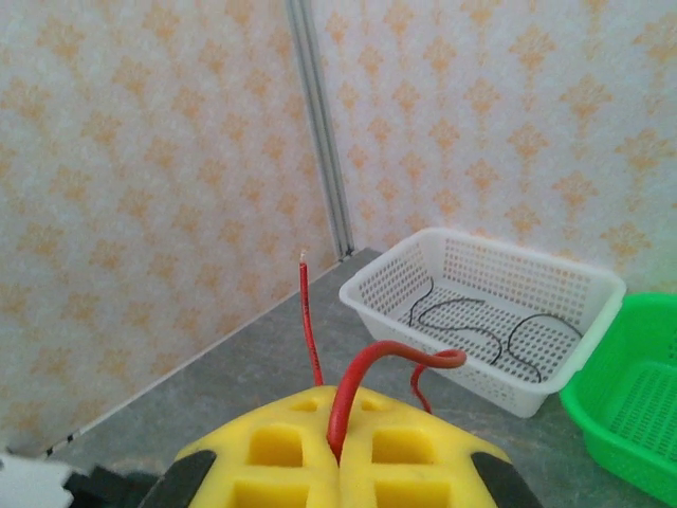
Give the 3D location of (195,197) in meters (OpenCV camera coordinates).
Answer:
(-0.266, -0.096, 0.744)

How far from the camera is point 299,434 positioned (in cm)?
7.0

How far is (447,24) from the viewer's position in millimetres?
597

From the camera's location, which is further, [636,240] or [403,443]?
[636,240]

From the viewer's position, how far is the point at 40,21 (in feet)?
1.77

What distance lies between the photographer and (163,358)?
2.563 feet

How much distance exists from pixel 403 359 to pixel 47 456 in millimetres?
576

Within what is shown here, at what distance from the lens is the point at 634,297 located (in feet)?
1.79

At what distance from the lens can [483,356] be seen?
623 millimetres

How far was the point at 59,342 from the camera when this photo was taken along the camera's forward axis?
0.65 m

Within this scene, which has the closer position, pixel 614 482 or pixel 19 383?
pixel 614 482

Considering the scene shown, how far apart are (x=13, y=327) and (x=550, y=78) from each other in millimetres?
831

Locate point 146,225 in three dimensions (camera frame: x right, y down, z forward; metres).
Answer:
(-0.333, -0.042, 0.698)

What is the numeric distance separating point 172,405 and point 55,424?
8.41 inches

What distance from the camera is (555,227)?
2.029 ft

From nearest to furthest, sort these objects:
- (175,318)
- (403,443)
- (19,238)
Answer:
(403,443) < (19,238) < (175,318)

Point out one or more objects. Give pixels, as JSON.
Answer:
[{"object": "red cable", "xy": [370, 362]}]

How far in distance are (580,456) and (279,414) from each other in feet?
1.76
